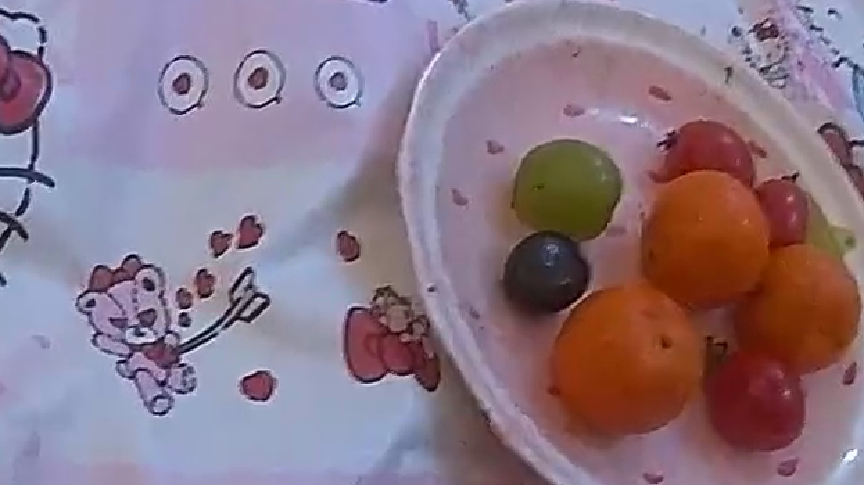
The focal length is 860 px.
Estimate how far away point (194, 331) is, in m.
0.219
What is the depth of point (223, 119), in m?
0.236
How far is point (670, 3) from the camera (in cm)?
30.1
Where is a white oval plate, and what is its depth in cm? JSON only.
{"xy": [455, 247], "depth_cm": 24.2}
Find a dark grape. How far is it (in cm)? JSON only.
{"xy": [545, 275], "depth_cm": 24.0}
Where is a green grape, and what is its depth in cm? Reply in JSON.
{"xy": [566, 184], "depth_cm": 24.6}
